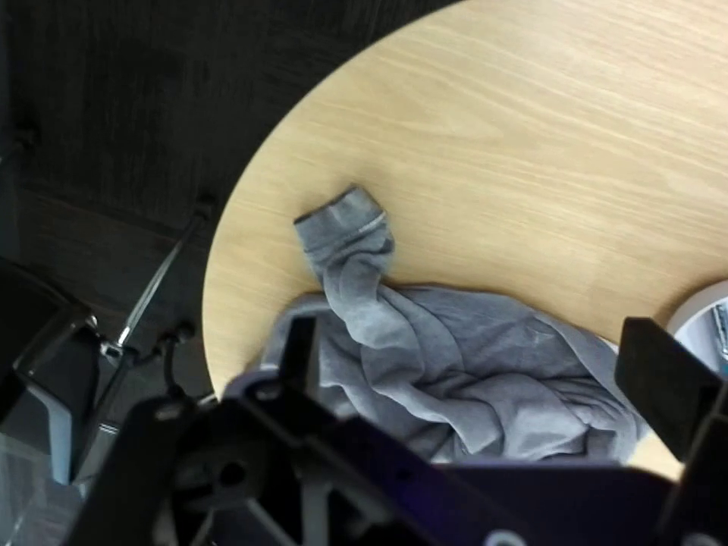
Check: point x=374, y=184 nearer than 100 cm to camera? Answer: Yep.
In this picture, how far from the camera is point x=265, y=363 (cm)? Tell me briefly. Answer: Depth: 67.6 cm.
Please give distance of point x=387, y=319 from point x=482, y=124. Report lengths in cm. Tell me briefly. Answer: roughly 22.4 cm
distance from point x=295, y=336 to point x=635, y=110 (cm)? Tell me briefly. Answer: About 49.8 cm apart.
is point x=387, y=319 further away than 40 cm from cam Answer: Yep.
between point x=635, y=110 and point x=295, y=336 which is further from camera
Answer in a sentence. Answer: Point x=635, y=110 is further.
Does the gap between the lens and point x=52, y=496 exceed 320 cm? Answer: Nope.
